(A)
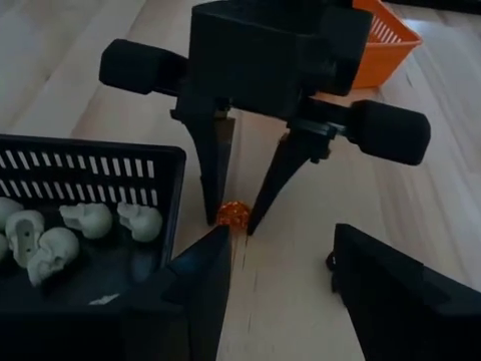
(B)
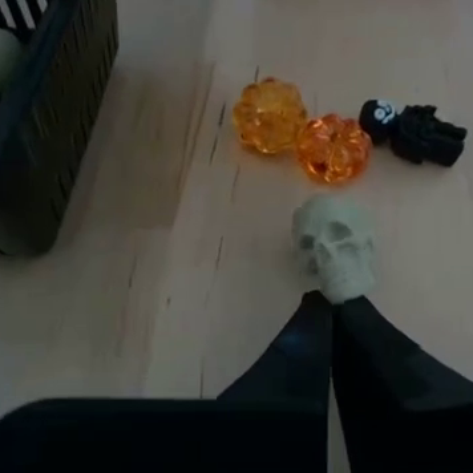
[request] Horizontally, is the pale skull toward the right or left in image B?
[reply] right
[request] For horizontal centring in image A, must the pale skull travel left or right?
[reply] right
